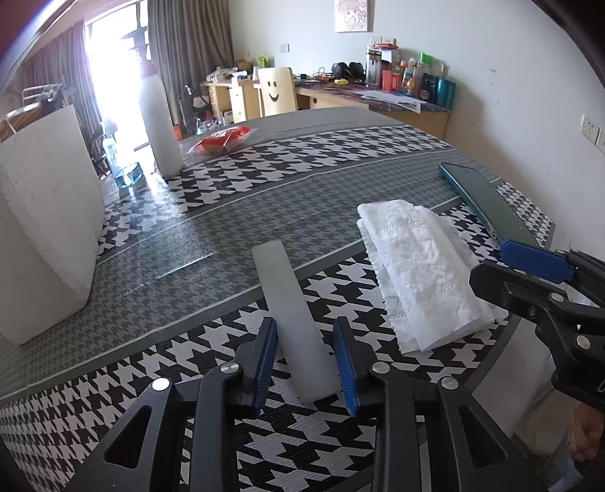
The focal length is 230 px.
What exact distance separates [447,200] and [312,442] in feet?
0.838

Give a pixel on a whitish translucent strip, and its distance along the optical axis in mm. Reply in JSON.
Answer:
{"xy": [280, 287], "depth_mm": 140}

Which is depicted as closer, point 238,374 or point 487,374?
point 238,374

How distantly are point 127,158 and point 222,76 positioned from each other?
2495mm

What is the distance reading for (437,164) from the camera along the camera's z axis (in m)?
0.278

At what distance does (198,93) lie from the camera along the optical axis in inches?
86.86

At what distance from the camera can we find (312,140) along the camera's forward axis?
0.314 metres

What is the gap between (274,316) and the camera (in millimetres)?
128

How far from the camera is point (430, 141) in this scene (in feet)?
1.140

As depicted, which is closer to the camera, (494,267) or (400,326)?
(494,267)

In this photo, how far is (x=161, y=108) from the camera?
0.638 feet

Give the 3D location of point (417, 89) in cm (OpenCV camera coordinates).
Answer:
(51.4, -79.2, 74.5)

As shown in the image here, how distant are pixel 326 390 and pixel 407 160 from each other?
298 millimetres

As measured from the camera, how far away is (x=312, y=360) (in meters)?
0.112

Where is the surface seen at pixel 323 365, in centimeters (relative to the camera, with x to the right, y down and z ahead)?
(1.0, 5.2, 11.0)

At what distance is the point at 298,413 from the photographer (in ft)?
0.324

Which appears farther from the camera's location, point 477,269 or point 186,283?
point 186,283

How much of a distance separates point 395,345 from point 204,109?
3178mm
